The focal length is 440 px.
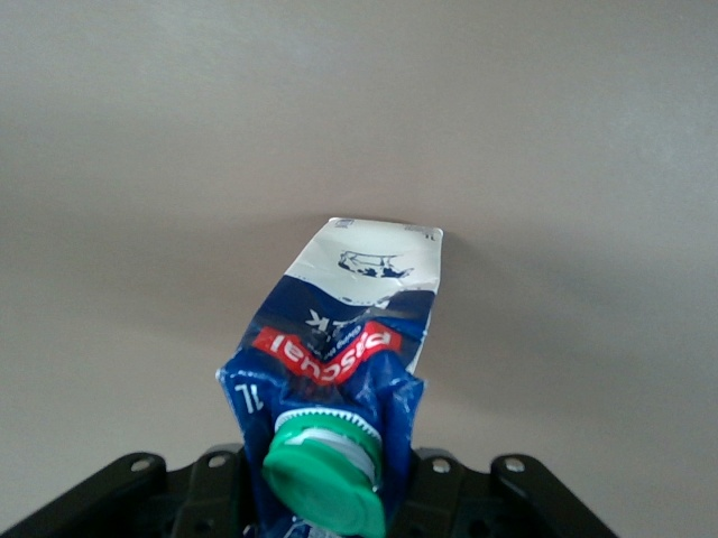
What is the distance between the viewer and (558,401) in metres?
0.33

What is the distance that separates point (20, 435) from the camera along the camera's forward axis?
1.235ft

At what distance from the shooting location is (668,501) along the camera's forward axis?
355 mm

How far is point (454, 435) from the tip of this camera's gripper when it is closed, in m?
0.22

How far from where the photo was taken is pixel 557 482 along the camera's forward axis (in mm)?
97

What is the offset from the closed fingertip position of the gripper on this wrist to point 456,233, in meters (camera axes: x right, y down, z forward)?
(0.075, -0.085, 0.134)

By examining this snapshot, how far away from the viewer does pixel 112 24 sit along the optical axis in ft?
0.89

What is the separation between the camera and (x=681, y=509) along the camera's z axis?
35.6 centimetres

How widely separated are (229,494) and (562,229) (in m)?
0.27

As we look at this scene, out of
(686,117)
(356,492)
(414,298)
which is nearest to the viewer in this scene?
(356,492)

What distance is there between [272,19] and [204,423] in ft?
1.01

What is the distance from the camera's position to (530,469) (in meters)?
0.10

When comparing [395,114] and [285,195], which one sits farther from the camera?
[285,195]

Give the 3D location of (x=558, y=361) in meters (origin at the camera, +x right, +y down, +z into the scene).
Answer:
(0.146, 0.068, 0.322)

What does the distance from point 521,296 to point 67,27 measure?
347mm

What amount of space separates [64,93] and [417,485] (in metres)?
0.33

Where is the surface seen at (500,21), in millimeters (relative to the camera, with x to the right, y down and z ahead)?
(83, -148, 256)

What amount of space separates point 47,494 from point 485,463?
0.40m

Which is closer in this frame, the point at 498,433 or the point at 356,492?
the point at 356,492

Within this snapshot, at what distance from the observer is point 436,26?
259mm

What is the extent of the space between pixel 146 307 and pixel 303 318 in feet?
0.78

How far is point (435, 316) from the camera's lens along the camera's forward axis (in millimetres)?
317

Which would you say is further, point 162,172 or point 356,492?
point 162,172

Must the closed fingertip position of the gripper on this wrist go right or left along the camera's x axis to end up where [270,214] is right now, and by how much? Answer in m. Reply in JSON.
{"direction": "left", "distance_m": 0.052}

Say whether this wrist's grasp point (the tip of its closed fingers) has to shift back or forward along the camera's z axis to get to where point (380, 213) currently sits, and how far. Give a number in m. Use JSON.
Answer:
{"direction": "forward", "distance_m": 0.133}

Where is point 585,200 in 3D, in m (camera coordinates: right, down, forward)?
(0.147, -0.047, 0.285)

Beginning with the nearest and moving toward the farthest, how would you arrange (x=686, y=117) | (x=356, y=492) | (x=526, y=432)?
(x=356, y=492) < (x=686, y=117) < (x=526, y=432)
